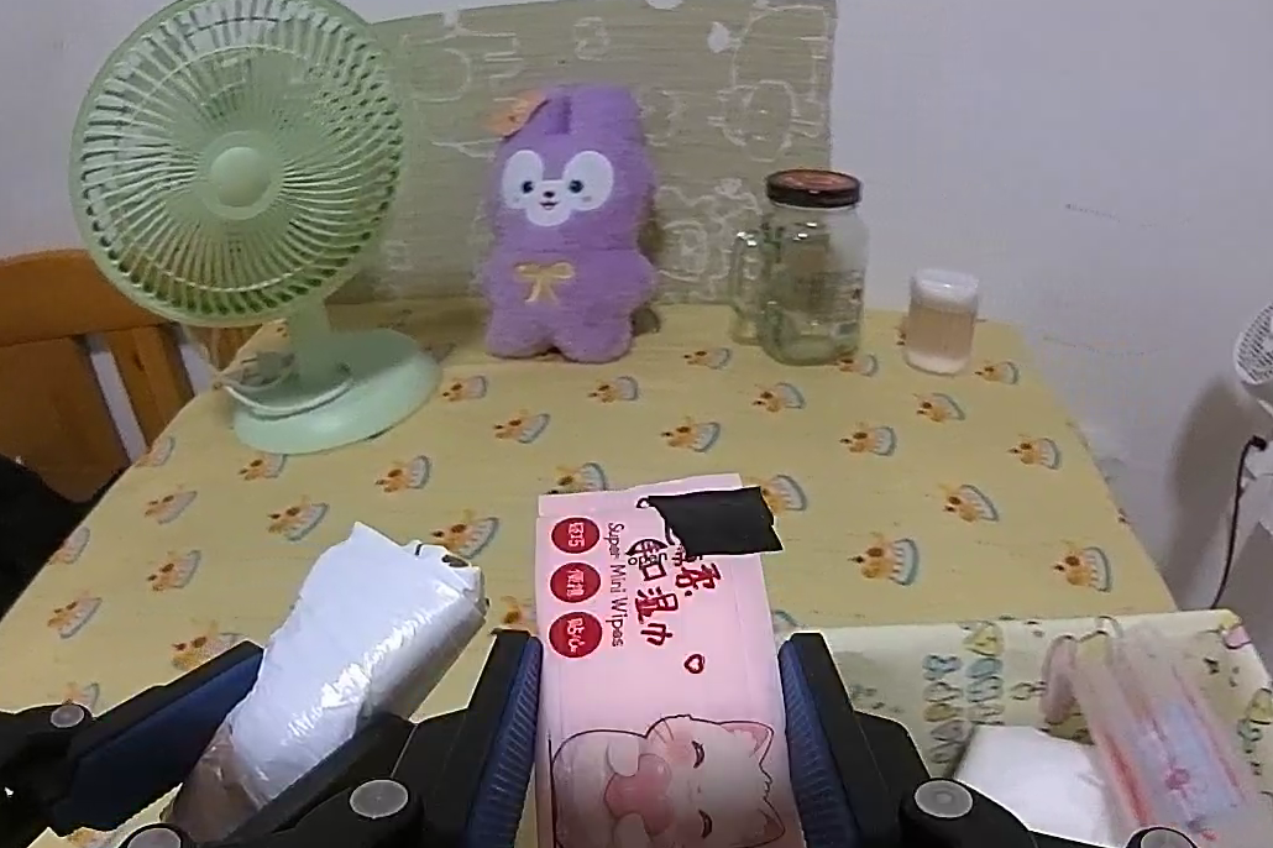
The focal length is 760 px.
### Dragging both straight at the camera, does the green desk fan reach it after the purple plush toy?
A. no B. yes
A

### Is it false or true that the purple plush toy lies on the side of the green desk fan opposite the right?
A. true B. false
B

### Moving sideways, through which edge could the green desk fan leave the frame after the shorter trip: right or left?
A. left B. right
A

